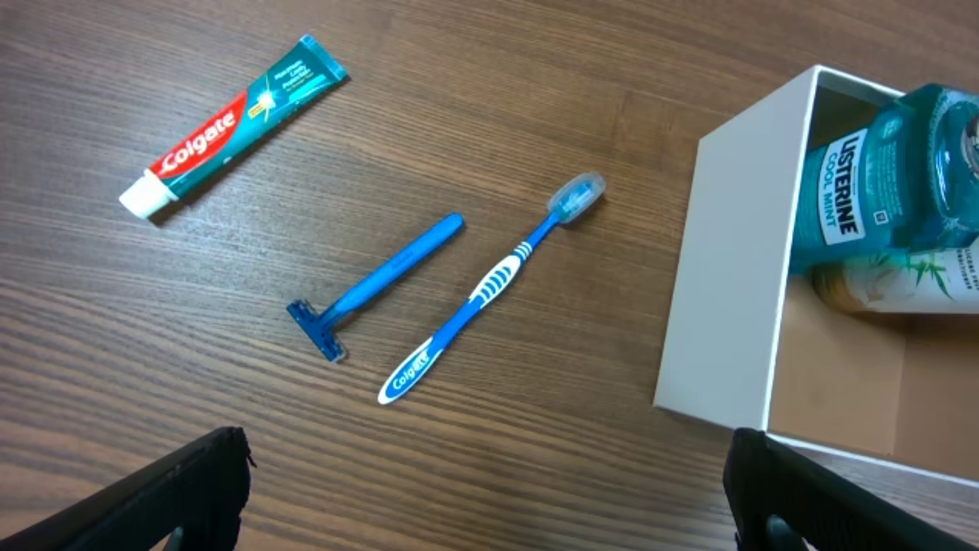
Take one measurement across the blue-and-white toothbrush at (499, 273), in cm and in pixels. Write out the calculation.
True size ≈ 18.6 cm
Edge pixels: (378, 397), (597, 174)
Size in the image = √((597 - 378)² + (397 - 174)²) = 313 px
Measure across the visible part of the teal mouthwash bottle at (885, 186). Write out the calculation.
True size ≈ 5.9 cm
Edge pixels: (876, 117), (895, 250)
Size in the image = √((895 - 876)² + (250 - 117)²) = 134 px
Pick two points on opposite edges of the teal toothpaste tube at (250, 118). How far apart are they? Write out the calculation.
True size ≈ 14.1 cm
Edge pixels: (138, 215), (328, 53)
Size in the image = √((328 - 138)² + (215 - 53)²) = 250 px
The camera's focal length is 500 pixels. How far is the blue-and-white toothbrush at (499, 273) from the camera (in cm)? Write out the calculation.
Depth = focal length × true size / size in the image = 500 × 18.6 / 313 = 29.7 cm
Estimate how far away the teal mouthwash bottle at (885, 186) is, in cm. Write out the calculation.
Depth = focal length × true size / size in the image = 500 × 5.9 / 134 = 22.0 cm
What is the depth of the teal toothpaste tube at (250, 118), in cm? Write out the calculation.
Depth = focal length × true size / size in the image = 500 × 14.1 / 250 = 28.2 cm
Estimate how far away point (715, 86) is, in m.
0.351
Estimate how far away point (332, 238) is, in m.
0.296
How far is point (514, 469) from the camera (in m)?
0.298
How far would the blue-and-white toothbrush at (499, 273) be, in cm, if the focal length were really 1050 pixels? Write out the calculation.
Depth = focal length × true size / size in the image = 1050 × 18.6 / 313 = 62.4 cm
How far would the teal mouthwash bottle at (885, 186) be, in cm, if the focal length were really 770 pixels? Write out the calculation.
Depth = focal length × true size / size in the image = 770 × 5.9 / 134 = 33.9 cm
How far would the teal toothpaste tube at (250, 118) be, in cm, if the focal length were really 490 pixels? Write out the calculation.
Depth = focal length × true size / size in the image = 490 × 14.1 / 250 = 27.6 cm
